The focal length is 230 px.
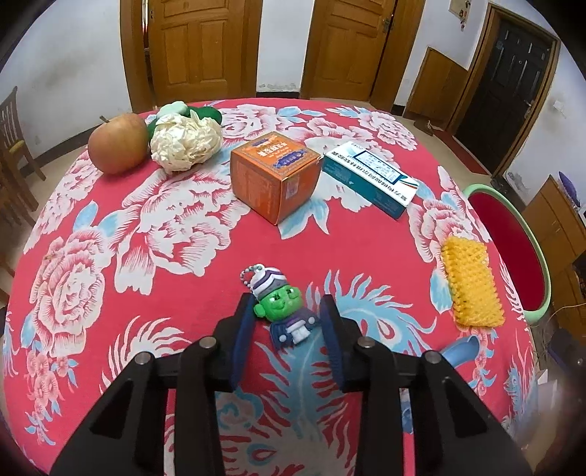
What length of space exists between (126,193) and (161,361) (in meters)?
0.17

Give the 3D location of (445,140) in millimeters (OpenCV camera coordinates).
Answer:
(1659, -1084, 1803)

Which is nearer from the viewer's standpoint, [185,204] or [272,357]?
[272,357]

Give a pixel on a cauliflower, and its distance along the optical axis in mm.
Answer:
[185, 141], 164 mm

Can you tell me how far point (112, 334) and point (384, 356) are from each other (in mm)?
152

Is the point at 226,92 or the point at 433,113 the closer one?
the point at 226,92

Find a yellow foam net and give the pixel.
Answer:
[470, 279]

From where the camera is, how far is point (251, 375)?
0.10 metres

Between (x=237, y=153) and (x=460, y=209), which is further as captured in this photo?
(x=460, y=209)

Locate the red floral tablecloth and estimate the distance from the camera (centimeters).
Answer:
(165,226), 15.4 centimeters

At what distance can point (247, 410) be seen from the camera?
0.09 m

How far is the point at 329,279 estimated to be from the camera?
14.4cm

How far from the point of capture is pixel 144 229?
0.15 metres

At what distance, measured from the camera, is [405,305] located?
0.14 meters

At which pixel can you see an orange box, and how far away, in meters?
[273,175], 0.131 meters

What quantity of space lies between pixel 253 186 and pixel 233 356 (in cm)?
11.2

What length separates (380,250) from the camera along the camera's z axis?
163 millimetres

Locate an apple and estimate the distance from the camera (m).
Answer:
(117, 142), 0.150 m

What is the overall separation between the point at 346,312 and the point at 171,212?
150 mm

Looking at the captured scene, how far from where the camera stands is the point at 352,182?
195 mm

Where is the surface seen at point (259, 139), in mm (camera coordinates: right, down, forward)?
(-23, -76, 154)

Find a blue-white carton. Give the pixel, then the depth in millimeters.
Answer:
[369,175], 185 millimeters

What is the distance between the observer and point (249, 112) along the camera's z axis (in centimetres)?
28.0
